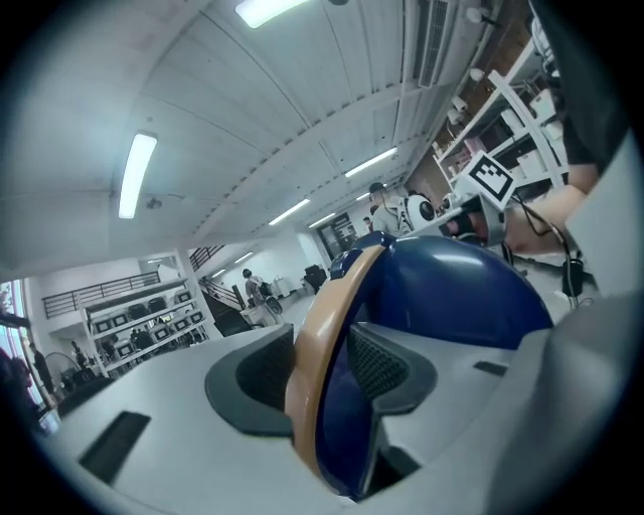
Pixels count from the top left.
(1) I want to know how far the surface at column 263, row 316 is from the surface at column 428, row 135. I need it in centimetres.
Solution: Around 587.5 cm.
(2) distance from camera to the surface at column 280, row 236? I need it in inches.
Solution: Somewhere near 197.2 in.
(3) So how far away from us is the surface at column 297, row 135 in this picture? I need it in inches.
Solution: Maybe 71.9 in.
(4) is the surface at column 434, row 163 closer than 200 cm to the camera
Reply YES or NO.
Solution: NO
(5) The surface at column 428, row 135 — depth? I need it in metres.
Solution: It's roughly 2.754 m from the lens.
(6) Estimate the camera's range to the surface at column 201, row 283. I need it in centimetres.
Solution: Maybe 537.1 cm.
